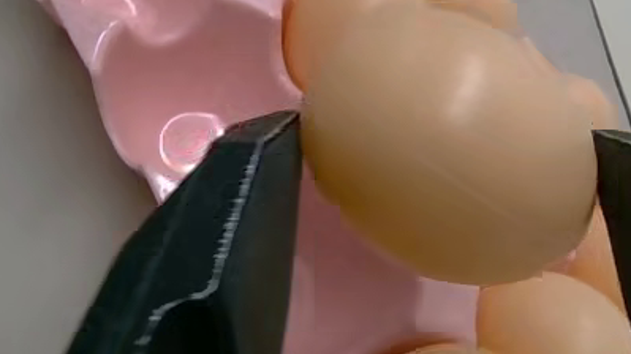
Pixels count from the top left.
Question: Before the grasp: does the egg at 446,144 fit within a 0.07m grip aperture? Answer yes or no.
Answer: yes

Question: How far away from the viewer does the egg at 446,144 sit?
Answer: 0.085m

